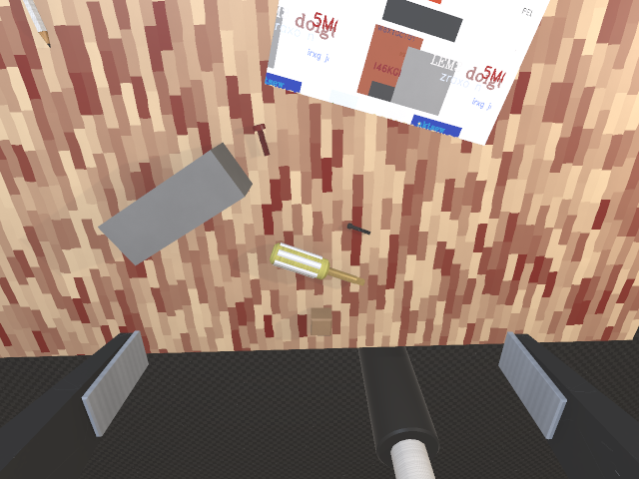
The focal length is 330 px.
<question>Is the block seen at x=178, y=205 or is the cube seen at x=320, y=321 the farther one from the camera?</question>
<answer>the cube</answer>
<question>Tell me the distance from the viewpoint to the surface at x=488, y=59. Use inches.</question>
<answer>~11.2 inches</answer>
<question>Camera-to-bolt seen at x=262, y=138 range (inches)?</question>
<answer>~11.8 inches</answer>
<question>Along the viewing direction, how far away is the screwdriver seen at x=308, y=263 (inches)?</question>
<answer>~13.3 inches</answer>
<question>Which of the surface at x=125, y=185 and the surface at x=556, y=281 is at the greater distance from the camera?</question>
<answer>the surface at x=556, y=281</answer>
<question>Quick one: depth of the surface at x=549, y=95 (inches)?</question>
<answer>~11.7 inches</answer>
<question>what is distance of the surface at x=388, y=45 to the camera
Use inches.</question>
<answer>~11.0 inches</answer>
